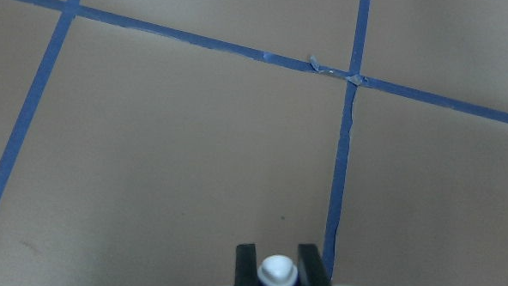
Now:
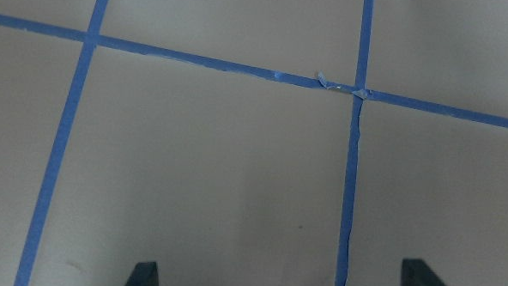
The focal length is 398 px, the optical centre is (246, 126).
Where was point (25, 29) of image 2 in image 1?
out of view
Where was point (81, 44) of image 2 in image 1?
[59, 13]
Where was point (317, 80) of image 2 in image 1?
[309, 63]
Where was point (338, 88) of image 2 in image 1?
[331, 72]
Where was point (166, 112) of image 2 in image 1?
[143, 88]
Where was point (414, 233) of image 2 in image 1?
[409, 231]
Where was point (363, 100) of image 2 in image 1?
[357, 86]
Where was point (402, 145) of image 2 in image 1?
[398, 136]
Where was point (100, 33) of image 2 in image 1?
[81, 3]
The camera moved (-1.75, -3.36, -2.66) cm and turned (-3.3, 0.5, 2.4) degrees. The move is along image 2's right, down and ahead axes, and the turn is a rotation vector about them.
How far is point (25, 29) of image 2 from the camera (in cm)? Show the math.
Match in image 1: out of view, so can't triangulate
Estimated depth ≈ 34.4 cm
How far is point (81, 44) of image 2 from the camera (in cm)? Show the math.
Match in image 1: (59, 13)
Lens distortion: small
Without the rotation = (59, 13) rotated by (3.3, -0.5, -2.4) degrees = (46, -4)
Disparity in y = -4 − 44 = -48 px
Pixels from centre = -4 − 126 = -130 px
Depth = (focal length × move down − pixels from centre × move ahead) ÷ disparity = (398 × (-3.36) − (-130) × (-2.66)) ÷ (-48) = (-1337.28 − 345.8) ÷ (-48) = -1683.08 ÷ (-48) = 35.1 cm
